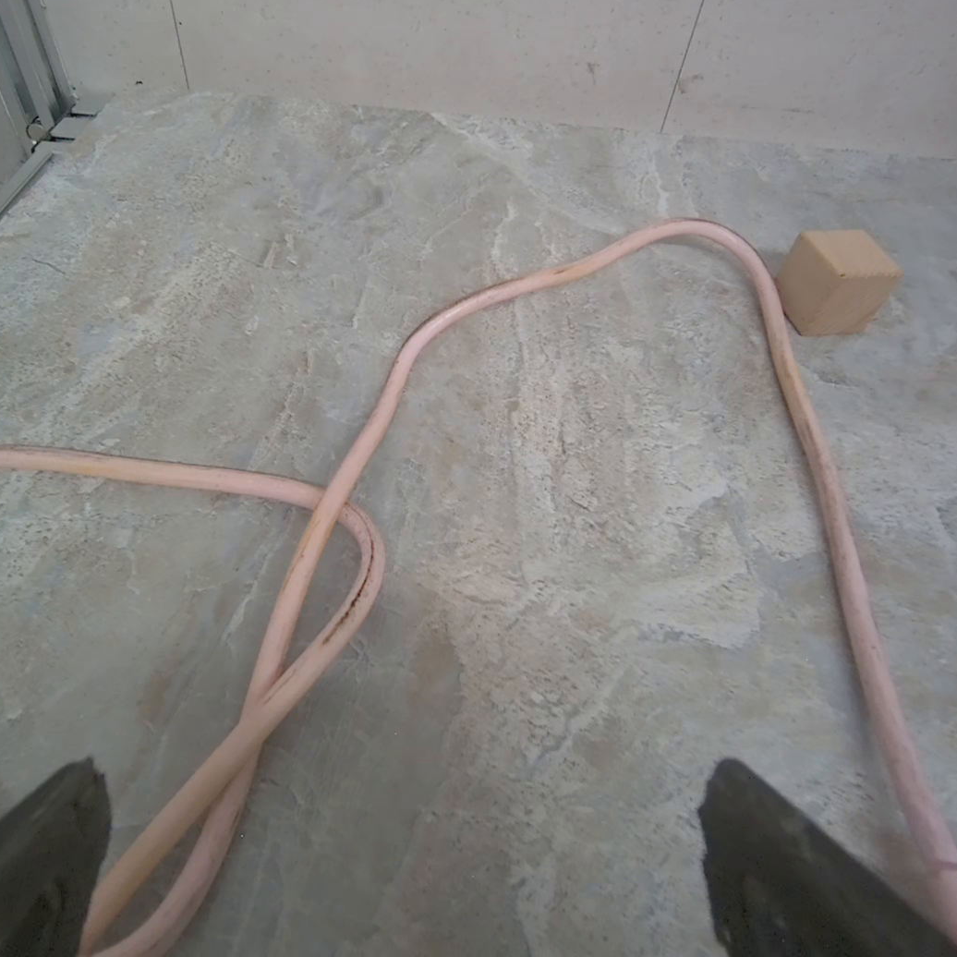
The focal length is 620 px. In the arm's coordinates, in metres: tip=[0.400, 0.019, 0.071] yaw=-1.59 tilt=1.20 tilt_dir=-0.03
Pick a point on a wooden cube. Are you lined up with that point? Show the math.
Wooden cube: pixel (841, 280)
Where the gripper would land if it went straight down: (399, 861)
Error right in the picture: about 0.170 m
Error up in the picture: about 0.175 m
Picture right, in the arm's axes = (cos(yaw), sin(yaw)) = (cos(-1.59), sin(-1.59)) = (-0.019, -1.000)
Picture up, in the arm's axes = (-sin(yaw), cos(yaw)) = (1.000, -0.019)
Move = error right * picture right + error up * picture up = 0.170 * (-0.019, -1.000) + 0.175 * (1.000, -0.019) = (0.172, -0.173) m
Goal = tip + move = (0.400, 0.019) + (0.172, -0.173) = (0.572, -0.154) m
Length of the move = sqrt(0.172^2 + (-0.173)^2) = 0.244 m
Lined up (within 0.02 m)? 0.244 >= 0.02, so no
